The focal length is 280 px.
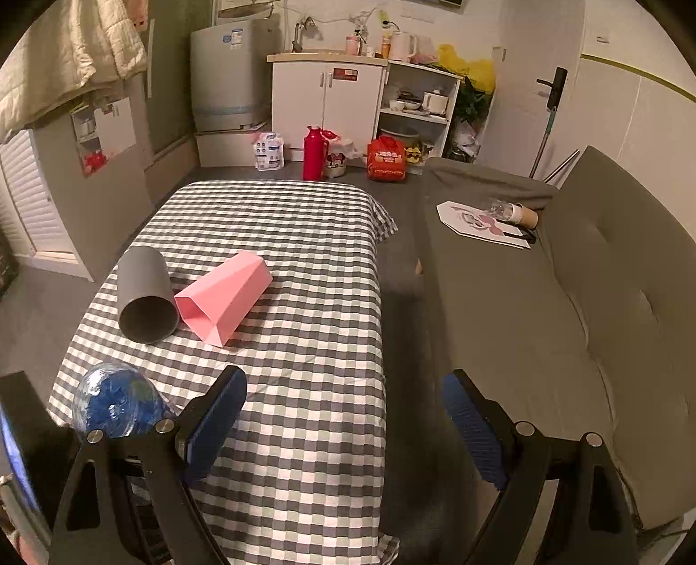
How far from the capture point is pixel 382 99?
1.62 metres

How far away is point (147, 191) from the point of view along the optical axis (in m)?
1.21

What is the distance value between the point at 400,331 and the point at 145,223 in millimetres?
1445

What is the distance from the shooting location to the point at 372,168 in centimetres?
164.1

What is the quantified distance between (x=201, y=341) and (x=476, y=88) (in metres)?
2.08

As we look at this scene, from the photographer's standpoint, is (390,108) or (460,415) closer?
(460,415)

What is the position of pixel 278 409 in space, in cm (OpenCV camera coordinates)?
(-6.2, 11.2, 22.1)

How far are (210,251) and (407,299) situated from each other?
2.424 ft

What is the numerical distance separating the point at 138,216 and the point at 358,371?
5.144 feet

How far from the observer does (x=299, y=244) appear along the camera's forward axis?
0.38 m

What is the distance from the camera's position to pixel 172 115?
4.159 ft

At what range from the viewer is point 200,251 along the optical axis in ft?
1.17

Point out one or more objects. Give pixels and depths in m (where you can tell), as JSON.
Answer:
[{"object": "grey cup", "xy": [145, 298]}, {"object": "grey sofa", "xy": [548, 307], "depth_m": 0.631}, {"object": "pink angular cup", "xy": [225, 298], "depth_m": 0.239}, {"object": "checked table", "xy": [301, 397], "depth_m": 0.232}]

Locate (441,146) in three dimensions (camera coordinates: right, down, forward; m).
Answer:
(0.682, -1.004, 1.760)

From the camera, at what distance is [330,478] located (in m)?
0.18

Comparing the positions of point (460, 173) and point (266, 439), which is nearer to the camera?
point (266, 439)

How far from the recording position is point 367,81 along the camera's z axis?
4.556 feet

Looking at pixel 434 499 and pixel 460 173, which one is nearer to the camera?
pixel 434 499
